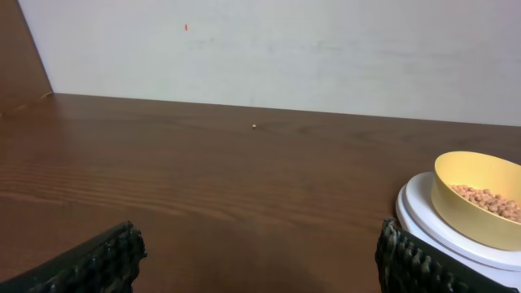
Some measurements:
Q1. What is the forward (approach-axis) distance from the jaw tips to the bowl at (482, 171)? Report lengths in meters.
A1. Roughly 0.197 m.

Q2. How far to the left or right of where the gripper is pointing is the bowl? Report lengths in meters.
A2. 0.262 m to the right.

